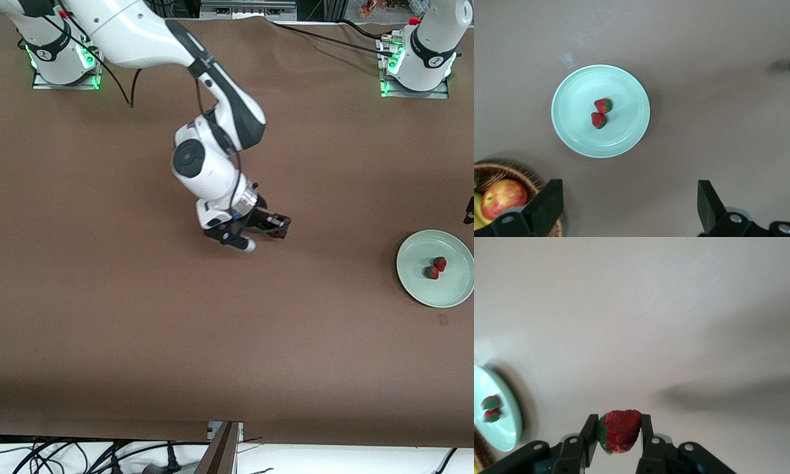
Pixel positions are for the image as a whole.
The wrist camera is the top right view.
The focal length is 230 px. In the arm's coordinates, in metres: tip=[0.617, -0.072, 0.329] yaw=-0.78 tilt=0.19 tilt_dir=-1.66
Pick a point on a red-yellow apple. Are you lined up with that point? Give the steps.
Red-yellow apple: pixel (504, 199)
Going straight down, the gripper lands at: (621, 91)
Error right in the image ≈ -0.230 m
Error up in the image ≈ -0.184 m
Image right, in the arm's axes = (cos(yaw), sin(yaw)) = (cos(-0.78), sin(-0.78)) = (0.711, -0.703)
Image up, in the arm's axes = (-sin(yaw), cos(yaw)) = (0.703, 0.711)
Move = error right * image right + error up * image up = -0.230 * (0.711, -0.703) + (-0.184) * (0.703, 0.711) = (-0.293, 0.031) m
New position = tip + move = (0.617, -0.072) + (-0.293, 0.031) = (0.324, -0.041) m
Distance to move = sqrt((-0.293)^2 + 0.031^2) = 0.295 m
Lined up (within 0.02 m)? 0.295 >= 0.02, so no
